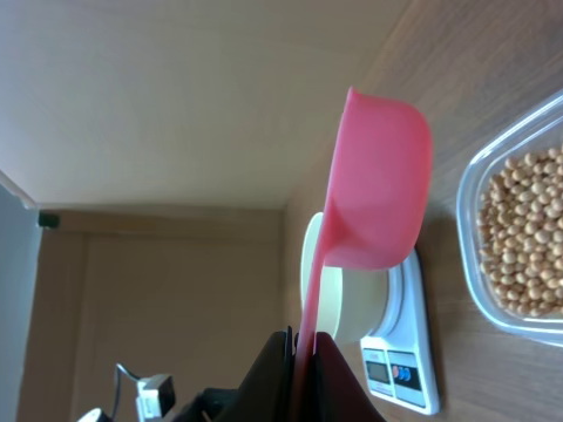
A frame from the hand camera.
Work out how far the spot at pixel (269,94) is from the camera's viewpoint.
~0.673 meters.
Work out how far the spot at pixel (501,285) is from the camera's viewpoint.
~0.219 meters.
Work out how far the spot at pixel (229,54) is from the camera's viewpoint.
~0.578 meters.
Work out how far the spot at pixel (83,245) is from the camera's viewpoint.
~1.203 meters.
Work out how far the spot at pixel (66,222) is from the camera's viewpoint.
~1.214 meters.
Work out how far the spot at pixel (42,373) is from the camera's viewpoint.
~1.098 meters.
